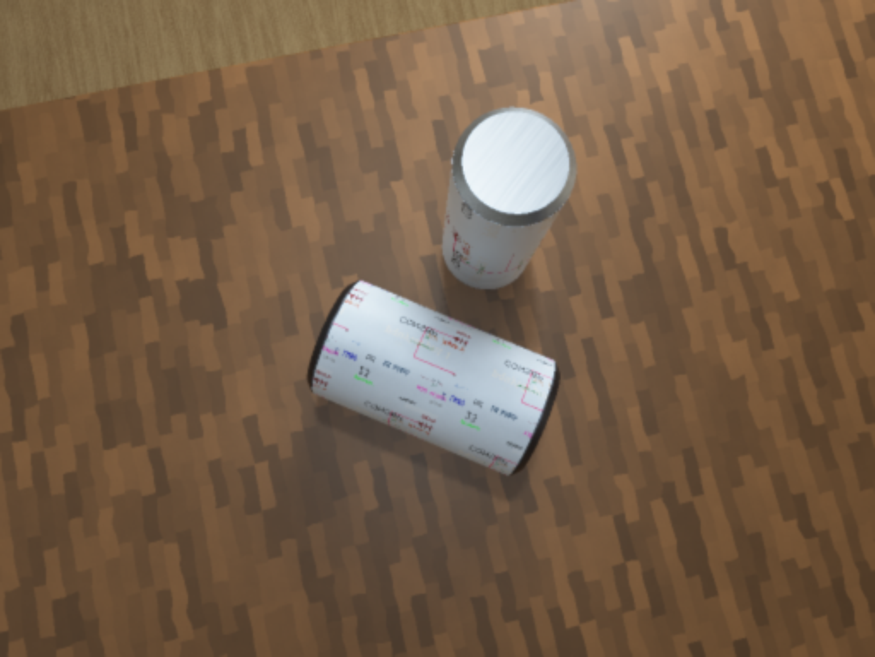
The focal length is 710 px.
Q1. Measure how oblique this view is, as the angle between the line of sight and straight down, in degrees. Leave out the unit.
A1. 9

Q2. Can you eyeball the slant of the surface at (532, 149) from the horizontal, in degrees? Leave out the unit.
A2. 0

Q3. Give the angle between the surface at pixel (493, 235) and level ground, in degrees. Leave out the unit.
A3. 90

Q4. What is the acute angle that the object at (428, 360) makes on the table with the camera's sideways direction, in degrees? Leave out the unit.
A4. 23

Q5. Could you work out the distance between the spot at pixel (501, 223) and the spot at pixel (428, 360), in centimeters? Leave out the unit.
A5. 8.7

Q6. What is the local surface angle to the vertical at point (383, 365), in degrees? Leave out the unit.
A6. 77

